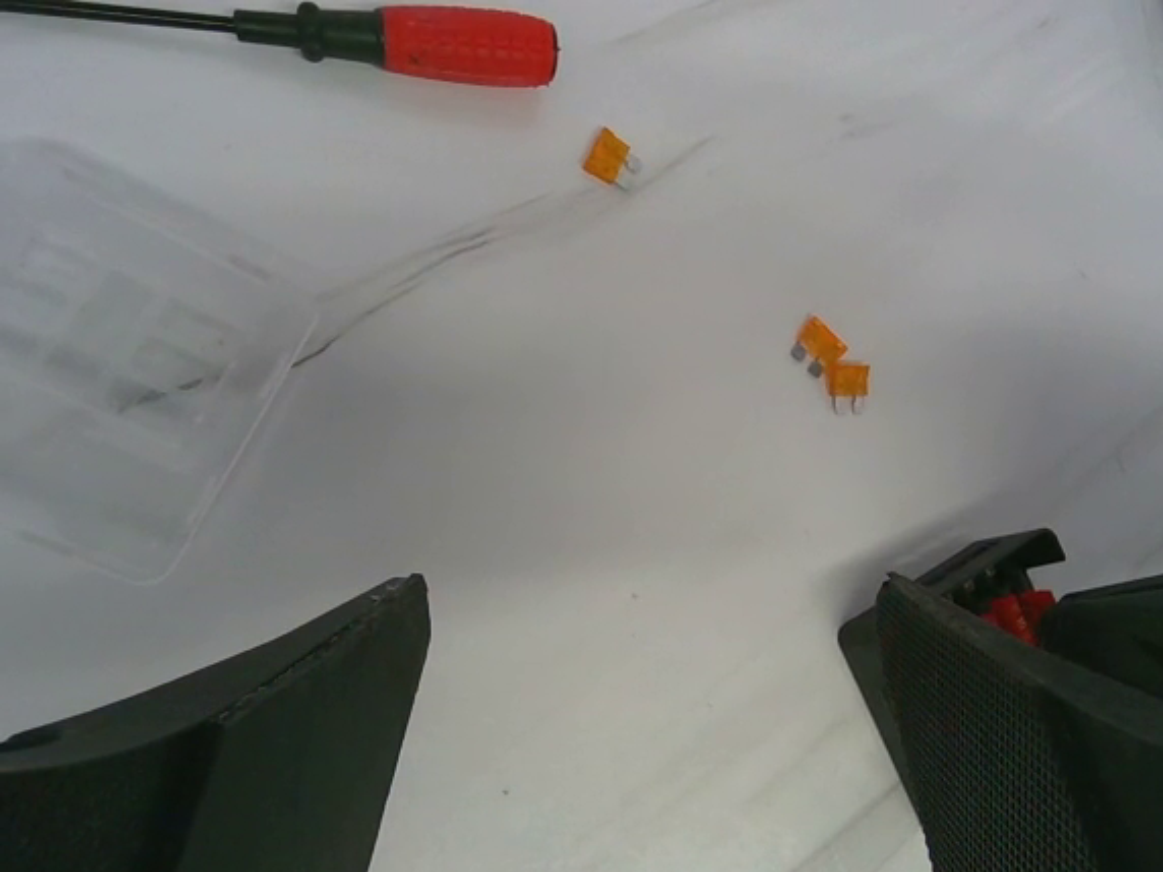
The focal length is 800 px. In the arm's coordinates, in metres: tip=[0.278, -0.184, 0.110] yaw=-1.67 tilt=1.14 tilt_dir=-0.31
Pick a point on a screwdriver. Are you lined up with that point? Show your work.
Screwdriver: pixel (468, 45)
Where the gripper would land if lowered vertically: (490, 616)
Error right in the picture ~ -0.020 m
Error up in the picture ~ 0.180 m
Picture right, in the arm's axes = (cos(yaw), sin(yaw)) = (cos(-1.67), sin(-1.67)) = (-0.099, -0.995)
Picture up, in the arm's axes = (-sin(yaw), cos(yaw)) = (0.995, -0.099)
Move = error right * picture right + error up * picture up = -0.020 * (-0.099, -0.995) + 0.180 * (0.995, -0.099) = (0.181, 0.002) m
New position = tip + move = (0.278, -0.184) + (0.181, 0.002) = (0.459, -0.182) m
Length of the move = sqrt(0.181**2 + 0.002**2) = 0.181 m
Lined up (within 0.02 m)? 0.181 >= 0.02, so no
